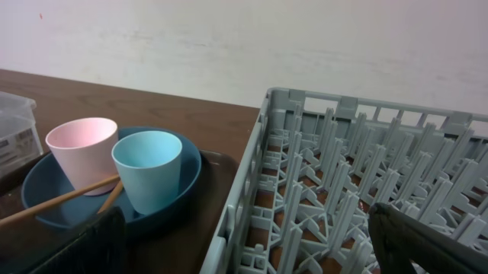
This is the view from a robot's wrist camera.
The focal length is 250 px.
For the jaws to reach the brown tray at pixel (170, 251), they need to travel 7.8 cm left, 15.4 cm down and 11.9 cm forward.
